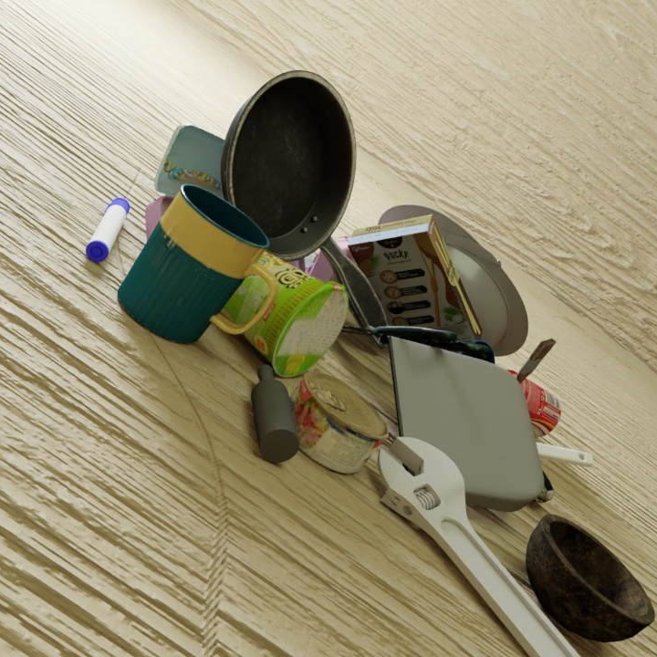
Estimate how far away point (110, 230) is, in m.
0.758
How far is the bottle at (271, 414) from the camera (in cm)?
66.1
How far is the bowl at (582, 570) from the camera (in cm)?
71.9
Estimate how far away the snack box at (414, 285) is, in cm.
101.4
